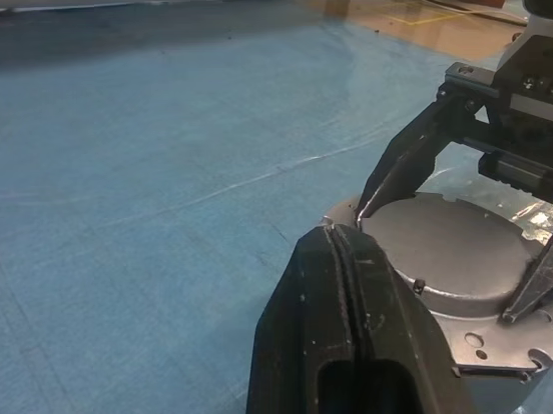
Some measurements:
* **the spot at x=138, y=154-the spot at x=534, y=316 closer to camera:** The spot at x=534, y=316
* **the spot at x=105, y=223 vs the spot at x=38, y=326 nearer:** The spot at x=38, y=326
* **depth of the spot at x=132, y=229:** 198 millimetres
